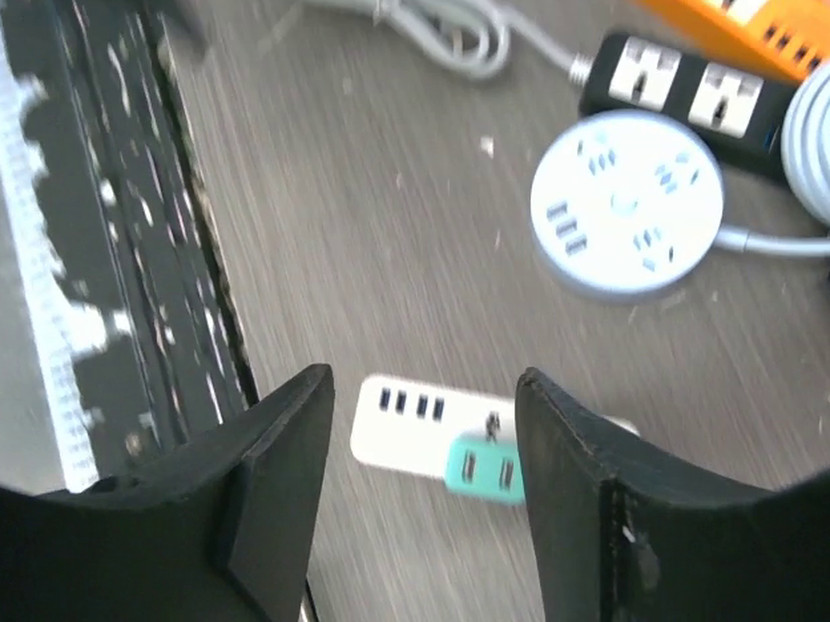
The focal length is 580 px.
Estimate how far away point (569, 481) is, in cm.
9.3
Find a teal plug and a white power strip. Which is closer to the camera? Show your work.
Teal plug: pixel (483, 465), depth ≈ 27.3 cm
White power strip: pixel (416, 415), depth ≈ 32.5 cm
Compare the depths: 27.3 < 32.5
Answer: teal plug
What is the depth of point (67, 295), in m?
0.39
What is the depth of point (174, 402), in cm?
37.0
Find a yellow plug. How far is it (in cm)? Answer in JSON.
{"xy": [773, 29], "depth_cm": 34.0}
